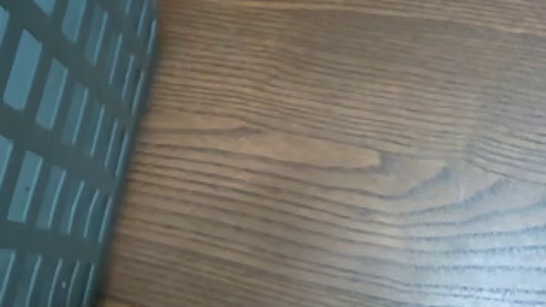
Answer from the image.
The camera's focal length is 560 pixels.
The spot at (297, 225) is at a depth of 0.325 m.
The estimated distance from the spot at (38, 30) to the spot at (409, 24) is 0.226 m.
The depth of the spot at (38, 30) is 0.207 m.
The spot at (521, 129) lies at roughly 0.325 m from the camera.
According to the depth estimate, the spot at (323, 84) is 0.347 m from the camera.
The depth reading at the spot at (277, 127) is 0.343 m.
